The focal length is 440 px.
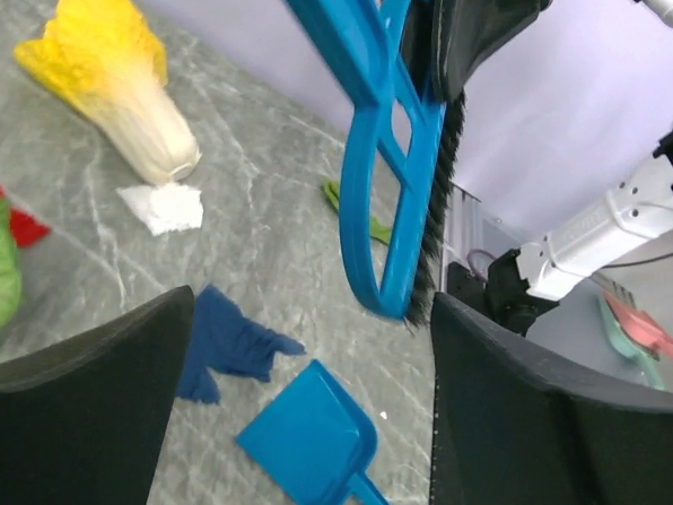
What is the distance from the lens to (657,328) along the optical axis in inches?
33.85

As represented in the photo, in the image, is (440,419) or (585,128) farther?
(585,128)

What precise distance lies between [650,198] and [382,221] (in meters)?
0.344

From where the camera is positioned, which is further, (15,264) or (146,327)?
(15,264)

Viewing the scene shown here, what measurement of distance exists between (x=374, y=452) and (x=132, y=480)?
395mm

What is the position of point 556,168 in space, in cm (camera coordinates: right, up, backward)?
(38.4, 14.6, -77.4)

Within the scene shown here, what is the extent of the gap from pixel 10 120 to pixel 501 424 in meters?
0.535

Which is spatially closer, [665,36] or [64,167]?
[64,167]

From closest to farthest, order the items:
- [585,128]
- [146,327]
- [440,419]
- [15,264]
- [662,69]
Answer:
[146,327] < [15,264] < [440,419] < [662,69] < [585,128]

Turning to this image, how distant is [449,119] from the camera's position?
0.539ft

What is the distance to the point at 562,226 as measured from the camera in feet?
1.686

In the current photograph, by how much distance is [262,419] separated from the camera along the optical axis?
432 millimetres

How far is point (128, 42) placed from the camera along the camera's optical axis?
44.9 cm

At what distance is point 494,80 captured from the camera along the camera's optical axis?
67.3cm

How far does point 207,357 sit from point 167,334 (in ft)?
1.046

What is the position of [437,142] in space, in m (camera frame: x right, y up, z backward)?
(0.035, 0.038, -0.155)

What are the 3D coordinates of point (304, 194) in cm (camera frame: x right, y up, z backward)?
(-4.5, 8.0, -61.6)

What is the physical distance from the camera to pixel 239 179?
1.859 ft

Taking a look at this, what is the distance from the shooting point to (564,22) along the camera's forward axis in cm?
59.5

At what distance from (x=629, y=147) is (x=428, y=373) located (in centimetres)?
50.4

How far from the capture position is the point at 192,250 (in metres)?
0.482

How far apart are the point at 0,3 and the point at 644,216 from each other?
73.9 cm

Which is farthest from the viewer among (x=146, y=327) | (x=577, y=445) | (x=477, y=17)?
(x=477, y=17)
